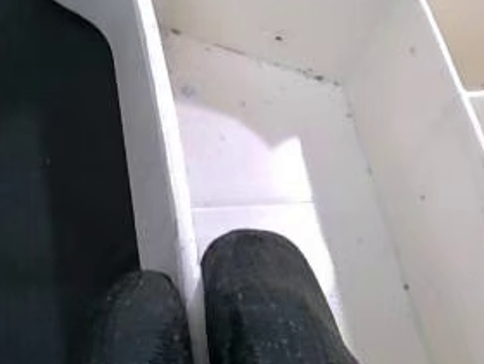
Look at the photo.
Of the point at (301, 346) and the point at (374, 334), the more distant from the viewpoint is the point at (374, 334).
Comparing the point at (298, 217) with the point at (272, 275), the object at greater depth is the point at (298, 217).
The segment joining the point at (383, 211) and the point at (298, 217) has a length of 2.1cm.
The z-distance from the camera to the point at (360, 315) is 14.8cm.
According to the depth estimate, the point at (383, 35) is 17.2cm from the camera.
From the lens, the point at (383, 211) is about 16.6cm away.
